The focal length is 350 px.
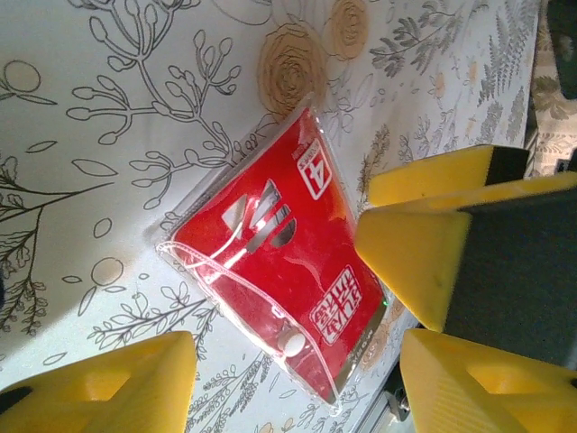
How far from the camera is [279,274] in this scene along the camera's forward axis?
0.492 feet

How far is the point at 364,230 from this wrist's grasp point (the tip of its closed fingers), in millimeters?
43

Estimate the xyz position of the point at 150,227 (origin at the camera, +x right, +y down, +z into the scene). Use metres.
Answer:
(-0.045, 0.003, 0.111)

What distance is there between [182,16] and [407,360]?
0.375ft

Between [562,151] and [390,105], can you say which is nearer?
[390,105]

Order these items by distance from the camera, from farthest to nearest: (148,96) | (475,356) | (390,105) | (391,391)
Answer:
(391,391)
(390,105)
(148,96)
(475,356)

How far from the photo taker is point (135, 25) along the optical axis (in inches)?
3.69

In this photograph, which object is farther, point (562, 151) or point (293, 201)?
point (562, 151)

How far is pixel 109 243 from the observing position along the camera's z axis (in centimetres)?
10.3

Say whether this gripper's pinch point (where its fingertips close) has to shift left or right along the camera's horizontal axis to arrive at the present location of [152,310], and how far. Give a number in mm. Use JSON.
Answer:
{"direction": "left", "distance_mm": 49}

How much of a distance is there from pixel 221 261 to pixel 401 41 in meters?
0.150

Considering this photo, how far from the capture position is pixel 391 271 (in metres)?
0.106

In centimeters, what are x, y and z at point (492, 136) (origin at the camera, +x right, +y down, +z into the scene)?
(19.6, -7.8, 34.0)

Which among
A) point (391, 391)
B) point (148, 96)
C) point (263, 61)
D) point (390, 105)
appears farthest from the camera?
point (391, 391)

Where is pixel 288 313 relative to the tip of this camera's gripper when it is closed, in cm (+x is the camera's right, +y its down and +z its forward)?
(-0.3, 1.0, 6.8)

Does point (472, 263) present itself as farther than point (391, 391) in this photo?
No

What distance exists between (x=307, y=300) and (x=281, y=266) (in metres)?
0.029

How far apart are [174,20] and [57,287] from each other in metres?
0.082

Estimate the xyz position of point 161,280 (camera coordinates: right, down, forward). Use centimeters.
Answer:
(-4.4, 2.2, 11.9)

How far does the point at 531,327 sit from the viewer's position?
0.087 metres

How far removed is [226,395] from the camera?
0.513 ft

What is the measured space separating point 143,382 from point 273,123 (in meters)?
0.100

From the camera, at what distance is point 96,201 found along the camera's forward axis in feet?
0.320

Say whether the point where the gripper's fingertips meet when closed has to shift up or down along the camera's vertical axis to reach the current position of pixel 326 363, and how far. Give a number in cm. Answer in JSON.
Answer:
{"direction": "down", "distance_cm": 4.7}

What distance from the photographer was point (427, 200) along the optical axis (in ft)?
0.352

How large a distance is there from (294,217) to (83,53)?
0.090m

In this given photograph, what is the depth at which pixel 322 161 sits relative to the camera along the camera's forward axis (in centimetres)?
15.3
